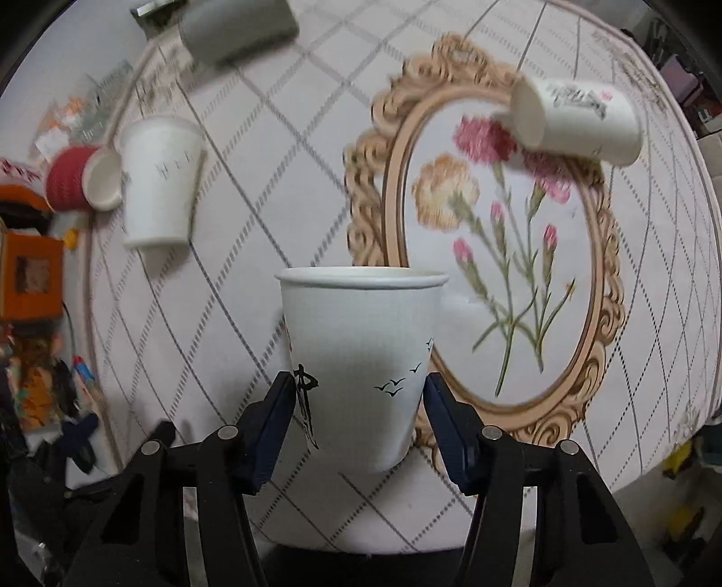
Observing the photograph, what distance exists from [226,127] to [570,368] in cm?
32.3

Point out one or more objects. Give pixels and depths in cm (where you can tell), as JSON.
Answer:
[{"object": "white paper cup", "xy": [361, 366], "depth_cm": 8.8}, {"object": "grey cup", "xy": [238, 27]}]

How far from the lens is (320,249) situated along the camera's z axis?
0.553ft

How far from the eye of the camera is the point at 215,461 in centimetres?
5.9

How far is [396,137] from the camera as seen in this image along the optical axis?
6.37 inches

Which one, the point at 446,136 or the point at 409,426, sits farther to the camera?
the point at 446,136

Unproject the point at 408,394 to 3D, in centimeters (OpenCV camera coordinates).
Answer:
(1.8, 3.2, 9.6)

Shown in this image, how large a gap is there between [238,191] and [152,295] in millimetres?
114

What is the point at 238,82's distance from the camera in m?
0.18

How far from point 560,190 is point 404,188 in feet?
0.39

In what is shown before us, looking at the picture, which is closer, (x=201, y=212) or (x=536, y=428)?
(x=536, y=428)

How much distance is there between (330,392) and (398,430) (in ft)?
0.11

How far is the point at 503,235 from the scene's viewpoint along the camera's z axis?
15.5 centimetres

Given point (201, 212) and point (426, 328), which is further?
point (201, 212)

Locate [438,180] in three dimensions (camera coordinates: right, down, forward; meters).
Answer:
(0.051, -0.080, 0.159)

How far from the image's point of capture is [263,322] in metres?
0.17

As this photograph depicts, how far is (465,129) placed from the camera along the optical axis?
0.511 feet

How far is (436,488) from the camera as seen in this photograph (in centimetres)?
16.1
